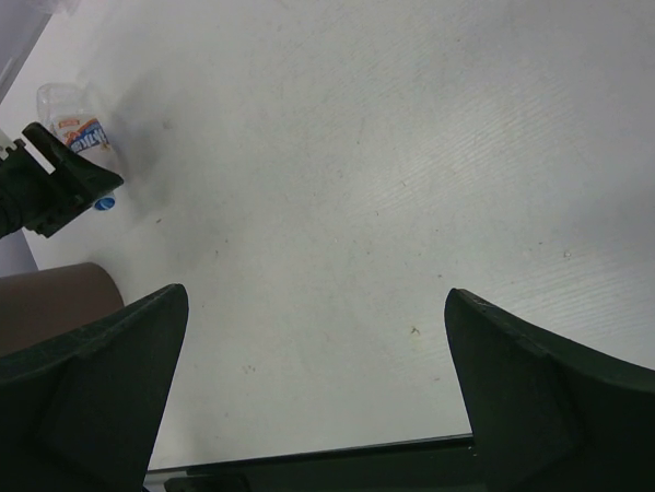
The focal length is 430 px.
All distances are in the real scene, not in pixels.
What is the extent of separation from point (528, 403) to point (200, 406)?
0.608 meters

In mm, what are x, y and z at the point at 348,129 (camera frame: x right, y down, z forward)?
(19, -109, 404)

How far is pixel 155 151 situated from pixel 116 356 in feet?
1.684

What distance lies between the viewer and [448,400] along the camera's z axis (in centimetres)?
40.6

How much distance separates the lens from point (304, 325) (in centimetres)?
48.2

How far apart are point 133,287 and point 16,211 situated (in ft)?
0.794

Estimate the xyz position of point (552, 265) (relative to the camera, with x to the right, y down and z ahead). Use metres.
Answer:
(0.175, 0.015, 0.334)

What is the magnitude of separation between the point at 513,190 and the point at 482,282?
0.081 metres

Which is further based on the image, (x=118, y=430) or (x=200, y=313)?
(x=200, y=313)

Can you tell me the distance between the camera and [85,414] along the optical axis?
8.6cm

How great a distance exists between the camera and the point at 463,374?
13.0 cm

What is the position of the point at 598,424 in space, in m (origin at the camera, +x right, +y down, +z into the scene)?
(0.042, 0.028, 0.067)

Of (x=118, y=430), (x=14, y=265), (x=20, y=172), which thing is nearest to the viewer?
(x=118, y=430)

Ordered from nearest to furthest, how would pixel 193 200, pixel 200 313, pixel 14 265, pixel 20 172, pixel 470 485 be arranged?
pixel 470 485
pixel 20 172
pixel 193 200
pixel 200 313
pixel 14 265

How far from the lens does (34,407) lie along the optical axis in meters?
0.071

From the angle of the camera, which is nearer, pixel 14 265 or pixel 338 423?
pixel 338 423

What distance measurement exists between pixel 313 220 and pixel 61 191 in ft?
0.911

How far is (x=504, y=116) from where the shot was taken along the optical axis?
1.085 feet

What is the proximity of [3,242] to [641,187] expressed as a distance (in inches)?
38.72

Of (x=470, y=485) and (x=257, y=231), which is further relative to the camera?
(x=257, y=231)

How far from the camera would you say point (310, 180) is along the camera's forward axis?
438mm

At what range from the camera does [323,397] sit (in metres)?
0.490

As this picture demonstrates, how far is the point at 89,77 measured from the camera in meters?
0.601
